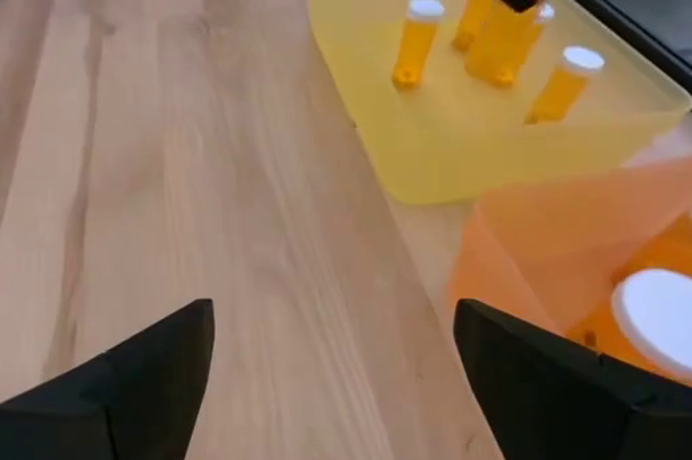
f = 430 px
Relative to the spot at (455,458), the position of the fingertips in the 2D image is higher.
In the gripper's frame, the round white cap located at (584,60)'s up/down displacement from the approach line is 6.9 centimetres up.
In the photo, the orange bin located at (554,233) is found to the right of the gripper.
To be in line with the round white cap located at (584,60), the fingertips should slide 18.4 centimetres to the right.
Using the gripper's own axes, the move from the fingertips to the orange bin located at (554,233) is 13.9 centimetres to the right, 2.6 centimetres down and 13.6 centimetres forward.
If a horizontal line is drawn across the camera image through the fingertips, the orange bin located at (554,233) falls above it.
